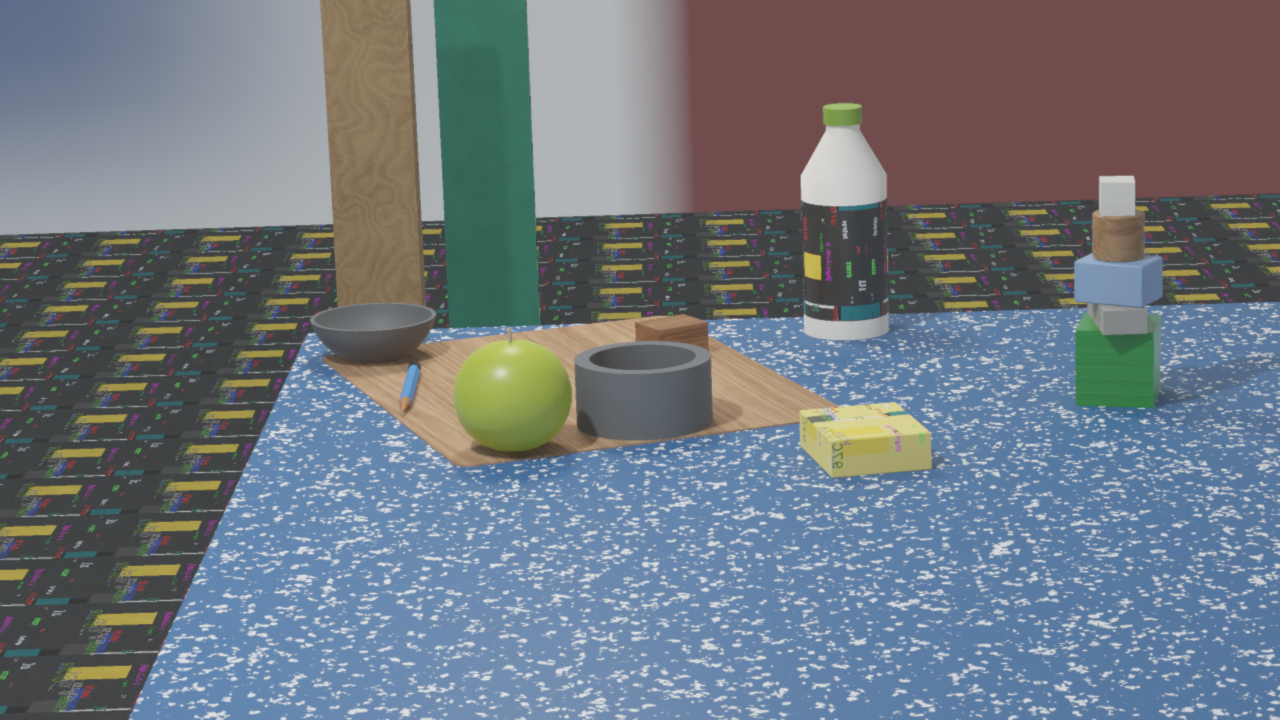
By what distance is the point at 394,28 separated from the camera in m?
4.114

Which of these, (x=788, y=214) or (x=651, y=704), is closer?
(x=651, y=704)

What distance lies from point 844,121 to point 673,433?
370 mm

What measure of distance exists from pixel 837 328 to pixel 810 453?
1.118 ft

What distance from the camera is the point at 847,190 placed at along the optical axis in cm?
244.5

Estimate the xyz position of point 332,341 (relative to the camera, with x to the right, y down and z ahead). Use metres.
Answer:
(-0.237, -0.014, 2.428)

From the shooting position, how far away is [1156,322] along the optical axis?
88.86 inches

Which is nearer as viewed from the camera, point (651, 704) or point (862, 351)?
point (651, 704)

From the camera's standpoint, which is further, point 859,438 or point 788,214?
point 788,214

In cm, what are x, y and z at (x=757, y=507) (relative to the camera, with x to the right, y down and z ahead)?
(7.6, 9.5, 203.3)

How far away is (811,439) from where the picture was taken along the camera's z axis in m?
2.140

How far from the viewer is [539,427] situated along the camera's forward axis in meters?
2.151

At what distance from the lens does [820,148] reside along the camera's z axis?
246.3 cm

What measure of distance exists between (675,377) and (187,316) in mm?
3996

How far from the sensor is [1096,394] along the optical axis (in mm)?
2249

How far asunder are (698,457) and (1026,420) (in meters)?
0.243

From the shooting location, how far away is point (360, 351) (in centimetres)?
242.4
